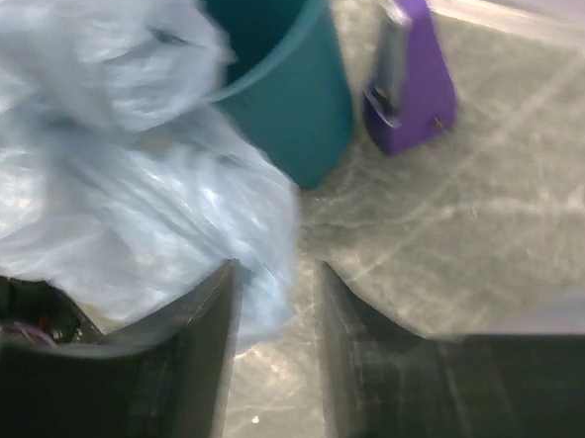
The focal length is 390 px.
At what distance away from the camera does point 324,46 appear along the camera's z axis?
0.353m

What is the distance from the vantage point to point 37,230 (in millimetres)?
171

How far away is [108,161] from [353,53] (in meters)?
0.513

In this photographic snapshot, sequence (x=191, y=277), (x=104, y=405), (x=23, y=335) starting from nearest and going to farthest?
1. (x=104, y=405)
2. (x=191, y=277)
3. (x=23, y=335)

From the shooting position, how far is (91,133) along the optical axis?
0.206 meters

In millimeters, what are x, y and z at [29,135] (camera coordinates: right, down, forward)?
(-129, -41, 188)

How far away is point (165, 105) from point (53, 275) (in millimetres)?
103

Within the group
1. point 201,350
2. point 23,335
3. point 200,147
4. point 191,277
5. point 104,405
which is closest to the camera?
point 104,405

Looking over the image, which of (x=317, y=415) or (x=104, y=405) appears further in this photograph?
(x=317, y=415)

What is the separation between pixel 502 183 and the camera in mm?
487

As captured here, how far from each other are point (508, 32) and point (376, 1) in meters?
0.210

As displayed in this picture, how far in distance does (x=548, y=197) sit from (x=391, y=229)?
189 millimetres

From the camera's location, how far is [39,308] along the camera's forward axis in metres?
0.639

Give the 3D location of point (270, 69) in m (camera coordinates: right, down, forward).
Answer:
(-0.017, -0.118, 0.308)

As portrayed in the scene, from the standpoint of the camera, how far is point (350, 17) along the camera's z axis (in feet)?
2.105

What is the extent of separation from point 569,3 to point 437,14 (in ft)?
0.551

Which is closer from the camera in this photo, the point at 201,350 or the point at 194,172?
the point at 201,350

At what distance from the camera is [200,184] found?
190mm

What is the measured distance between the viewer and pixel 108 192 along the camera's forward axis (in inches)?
7.67

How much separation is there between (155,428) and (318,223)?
19.26 inches

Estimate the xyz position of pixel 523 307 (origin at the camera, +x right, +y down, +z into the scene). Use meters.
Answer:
(0.262, 0.101, 0.439)

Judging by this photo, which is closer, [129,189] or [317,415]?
[129,189]

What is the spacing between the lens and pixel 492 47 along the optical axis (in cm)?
54.4
